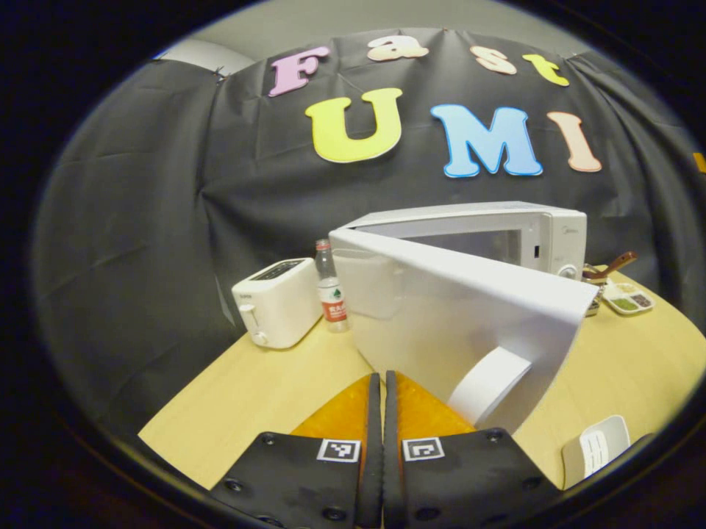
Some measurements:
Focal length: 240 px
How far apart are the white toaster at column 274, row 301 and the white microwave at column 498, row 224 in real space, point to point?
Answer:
I'd say 18.0 in.
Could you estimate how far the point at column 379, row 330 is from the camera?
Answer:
Roughly 10.9 in.
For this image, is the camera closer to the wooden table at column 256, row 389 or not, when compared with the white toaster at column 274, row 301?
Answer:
yep
